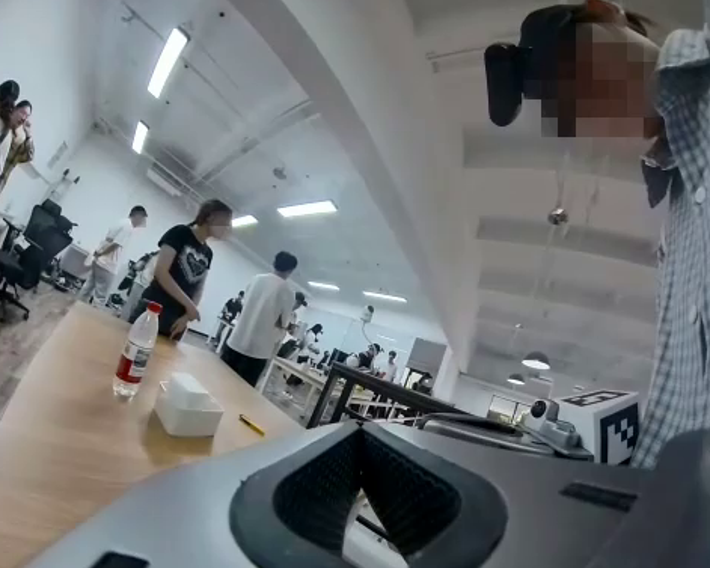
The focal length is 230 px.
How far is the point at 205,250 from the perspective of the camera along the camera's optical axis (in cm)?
124.1

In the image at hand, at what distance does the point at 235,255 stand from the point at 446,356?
19.143 ft

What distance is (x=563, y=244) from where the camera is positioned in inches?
100.71

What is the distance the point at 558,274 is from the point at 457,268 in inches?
81.03

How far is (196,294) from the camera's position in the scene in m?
1.206

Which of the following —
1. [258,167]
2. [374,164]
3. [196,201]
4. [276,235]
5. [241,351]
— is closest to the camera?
[374,164]

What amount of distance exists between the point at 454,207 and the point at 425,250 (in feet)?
2.883

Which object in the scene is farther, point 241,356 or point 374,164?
point 241,356

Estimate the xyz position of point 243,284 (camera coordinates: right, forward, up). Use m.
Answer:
(-3.020, 5.865, 0.042)

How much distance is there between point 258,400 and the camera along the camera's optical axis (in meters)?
0.794

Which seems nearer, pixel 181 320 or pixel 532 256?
pixel 181 320

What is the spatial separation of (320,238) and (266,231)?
1573mm

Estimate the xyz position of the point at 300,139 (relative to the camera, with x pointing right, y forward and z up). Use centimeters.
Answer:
(-75.9, 293.9, 204.3)

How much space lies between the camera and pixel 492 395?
4.804 meters

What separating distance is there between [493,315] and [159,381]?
5672mm

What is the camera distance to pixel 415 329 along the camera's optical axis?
5230mm

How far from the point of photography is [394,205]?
1504 mm

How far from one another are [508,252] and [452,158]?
1994mm

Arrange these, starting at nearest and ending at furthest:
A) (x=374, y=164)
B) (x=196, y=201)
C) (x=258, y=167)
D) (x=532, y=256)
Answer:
(x=374, y=164)
(x=532, y=256)
(x=258, y=167)
(x=196, y=201)

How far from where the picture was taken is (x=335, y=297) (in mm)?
5906

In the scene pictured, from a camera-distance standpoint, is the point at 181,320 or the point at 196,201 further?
the point at 196,201

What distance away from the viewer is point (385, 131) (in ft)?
3.870

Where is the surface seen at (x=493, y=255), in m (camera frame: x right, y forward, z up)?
(2.289, 3.438, 0.518)
